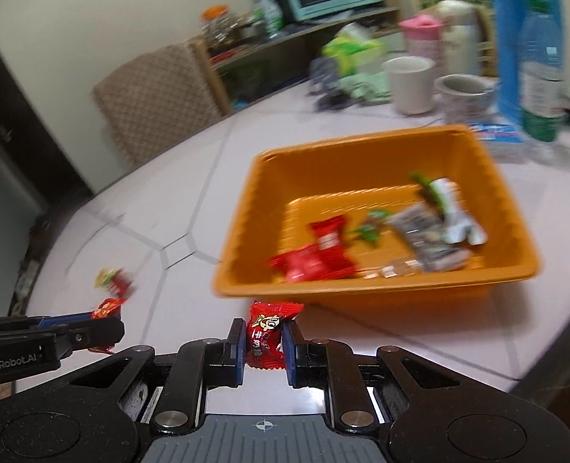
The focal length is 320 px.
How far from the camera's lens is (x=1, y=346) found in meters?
0.095

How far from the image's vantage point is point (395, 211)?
1.169ft

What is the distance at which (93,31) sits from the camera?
39.36 inches

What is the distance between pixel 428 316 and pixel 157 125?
1.230 meters

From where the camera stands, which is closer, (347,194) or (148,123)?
(347,194)

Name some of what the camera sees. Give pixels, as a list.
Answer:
- water bottle [540, 76]

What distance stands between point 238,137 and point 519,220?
531 millimetres

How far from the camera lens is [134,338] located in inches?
13.39

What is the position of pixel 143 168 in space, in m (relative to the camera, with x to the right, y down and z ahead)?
(-0.325, -0.149, 0.673)

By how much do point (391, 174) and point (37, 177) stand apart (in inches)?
131.80

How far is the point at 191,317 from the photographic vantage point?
33.9cm

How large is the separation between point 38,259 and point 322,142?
270.9 cm

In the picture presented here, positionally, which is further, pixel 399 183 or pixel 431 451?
pixel 399 183

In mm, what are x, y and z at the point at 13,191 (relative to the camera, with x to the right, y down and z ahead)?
(-2612, -449, 2226)

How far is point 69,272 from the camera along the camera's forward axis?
1.602 feet

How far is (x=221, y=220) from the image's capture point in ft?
1.459

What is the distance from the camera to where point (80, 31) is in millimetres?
974

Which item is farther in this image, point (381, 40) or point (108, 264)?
point (381, 40)
